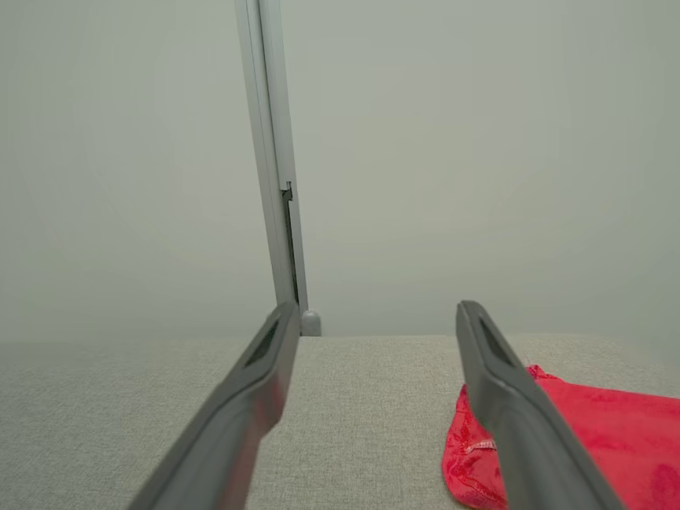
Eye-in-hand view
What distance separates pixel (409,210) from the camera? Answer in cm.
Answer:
Roughly 72.4 cm
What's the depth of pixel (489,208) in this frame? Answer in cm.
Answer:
Roughly 70.9 cm
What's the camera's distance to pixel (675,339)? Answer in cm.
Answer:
Roughly 76.5 cm
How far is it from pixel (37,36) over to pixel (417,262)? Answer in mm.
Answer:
Roughly 763 mm
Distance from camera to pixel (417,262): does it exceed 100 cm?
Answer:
No
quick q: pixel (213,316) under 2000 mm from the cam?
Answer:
Yes
